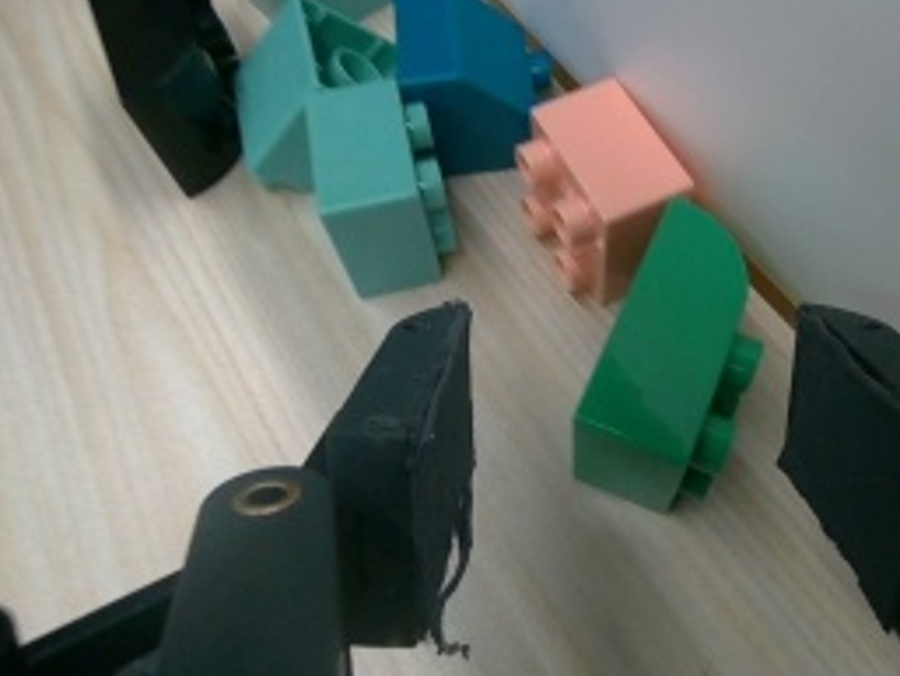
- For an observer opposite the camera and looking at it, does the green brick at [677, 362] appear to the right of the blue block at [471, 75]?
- no
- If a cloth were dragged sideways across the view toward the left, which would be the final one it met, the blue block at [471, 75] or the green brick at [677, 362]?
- the blue block
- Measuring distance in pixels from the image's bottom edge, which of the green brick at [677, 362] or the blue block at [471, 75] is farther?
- the blue block
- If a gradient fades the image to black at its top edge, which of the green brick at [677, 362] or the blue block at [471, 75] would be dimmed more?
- the blue block
